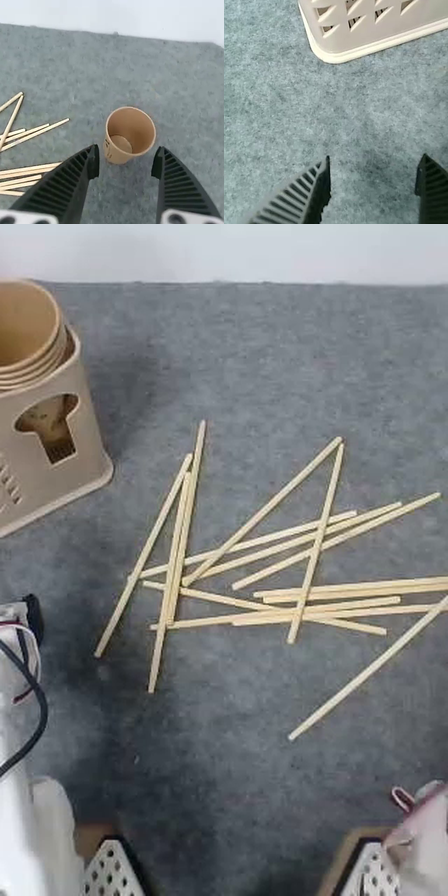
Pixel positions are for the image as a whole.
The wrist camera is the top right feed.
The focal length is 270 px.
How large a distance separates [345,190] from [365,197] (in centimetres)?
1.2

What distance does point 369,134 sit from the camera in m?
0.161

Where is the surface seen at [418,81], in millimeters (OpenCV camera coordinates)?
(50, -18, 165)

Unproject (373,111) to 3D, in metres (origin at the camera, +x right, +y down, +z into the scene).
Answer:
(0.023, -0.001, 0.163)

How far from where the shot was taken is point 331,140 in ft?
0.535

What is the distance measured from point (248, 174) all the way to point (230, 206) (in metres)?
0.020

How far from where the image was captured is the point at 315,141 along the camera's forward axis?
0.543 ft

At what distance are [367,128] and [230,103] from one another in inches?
3.44

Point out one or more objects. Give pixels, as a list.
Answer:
- basket [400, 11]

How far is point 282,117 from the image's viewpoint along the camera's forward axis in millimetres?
171

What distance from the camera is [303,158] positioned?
16.3cm

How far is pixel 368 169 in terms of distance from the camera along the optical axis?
15.6 cm

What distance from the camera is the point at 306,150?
165 millimetres

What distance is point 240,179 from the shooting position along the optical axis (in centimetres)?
16.4
